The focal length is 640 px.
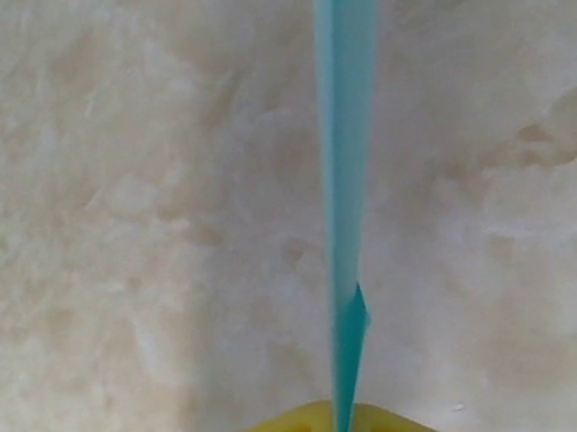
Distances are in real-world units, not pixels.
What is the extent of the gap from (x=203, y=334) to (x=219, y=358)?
0.017 m

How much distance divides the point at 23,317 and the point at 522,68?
14.92 inches

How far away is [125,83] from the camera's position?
40.9cm

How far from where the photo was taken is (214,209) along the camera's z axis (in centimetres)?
36.1

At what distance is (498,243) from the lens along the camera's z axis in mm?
264

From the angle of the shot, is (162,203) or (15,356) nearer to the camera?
(162,203)

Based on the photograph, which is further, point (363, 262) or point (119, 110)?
point (119, 110)

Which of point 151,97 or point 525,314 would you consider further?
point 151,97

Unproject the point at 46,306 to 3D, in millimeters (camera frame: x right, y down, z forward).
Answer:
(-166, 62, 453)

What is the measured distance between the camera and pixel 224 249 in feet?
1.168

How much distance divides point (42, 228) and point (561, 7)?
363 mm

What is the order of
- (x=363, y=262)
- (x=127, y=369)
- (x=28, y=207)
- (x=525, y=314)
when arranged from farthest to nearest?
1. (x=28, y=207)
2. (x=127, y=369)
3. (x=363, y=262)
4. (x=525, y=314)

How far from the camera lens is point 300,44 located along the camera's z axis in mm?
329

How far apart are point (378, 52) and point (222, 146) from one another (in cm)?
10.7

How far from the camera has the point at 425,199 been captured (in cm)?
28.4

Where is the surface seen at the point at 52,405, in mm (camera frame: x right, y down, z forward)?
(-159, 128, 445)

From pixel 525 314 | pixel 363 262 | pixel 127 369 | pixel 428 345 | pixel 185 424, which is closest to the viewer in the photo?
pixel 525 314

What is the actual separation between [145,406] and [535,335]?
0.789 ft

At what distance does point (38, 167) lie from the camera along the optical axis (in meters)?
0.463

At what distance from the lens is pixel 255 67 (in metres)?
0.346

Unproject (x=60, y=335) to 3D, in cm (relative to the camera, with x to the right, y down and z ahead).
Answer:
(-15.2, 8.1, 44.2)

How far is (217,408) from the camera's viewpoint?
0.356 meters

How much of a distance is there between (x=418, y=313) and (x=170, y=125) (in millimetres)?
189
